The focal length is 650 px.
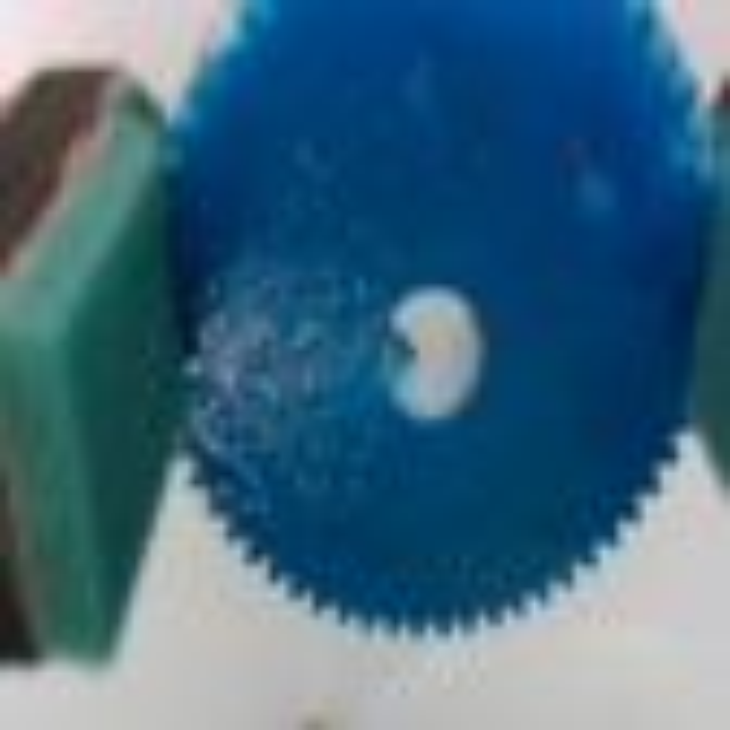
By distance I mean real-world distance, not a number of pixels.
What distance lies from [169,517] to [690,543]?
0.777ft

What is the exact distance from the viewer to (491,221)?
92 mm

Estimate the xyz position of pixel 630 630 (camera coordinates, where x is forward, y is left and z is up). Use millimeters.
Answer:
(293, -129, -129)

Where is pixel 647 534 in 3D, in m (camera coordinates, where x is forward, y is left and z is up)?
(0.277, -0.127, -0.076)

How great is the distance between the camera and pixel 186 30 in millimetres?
237

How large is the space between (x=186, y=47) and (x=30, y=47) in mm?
66

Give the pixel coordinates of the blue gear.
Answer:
(395, 369)

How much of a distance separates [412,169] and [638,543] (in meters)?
0.246

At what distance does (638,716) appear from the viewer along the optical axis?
0.315 metres

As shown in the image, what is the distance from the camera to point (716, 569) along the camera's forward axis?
290 mm

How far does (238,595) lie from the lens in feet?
0.888

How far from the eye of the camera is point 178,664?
0.917 ft

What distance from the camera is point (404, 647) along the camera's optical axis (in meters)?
0.285

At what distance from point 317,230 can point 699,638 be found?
321 millimetres

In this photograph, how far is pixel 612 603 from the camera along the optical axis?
0.287 m
